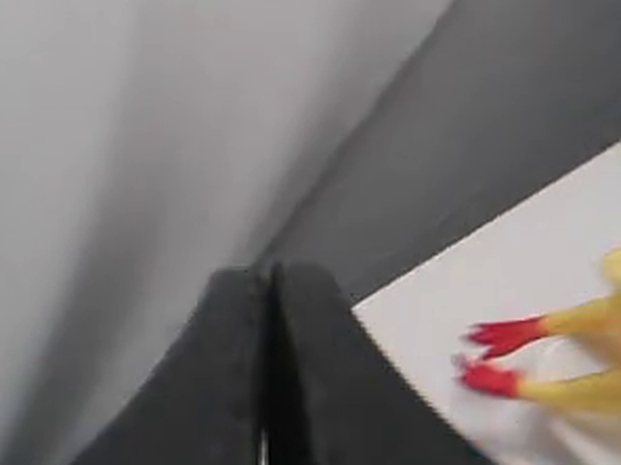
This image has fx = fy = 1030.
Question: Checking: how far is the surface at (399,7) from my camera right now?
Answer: 91.4 centimeters

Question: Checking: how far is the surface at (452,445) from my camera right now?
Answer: 8.2 centimeters

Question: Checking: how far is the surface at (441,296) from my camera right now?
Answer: 75.2 centimeters

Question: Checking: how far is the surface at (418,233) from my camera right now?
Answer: 104.5 centimeters

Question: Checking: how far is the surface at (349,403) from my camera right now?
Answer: 8.7 centimeters

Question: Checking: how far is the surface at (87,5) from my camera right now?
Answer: 81.2 centimeters

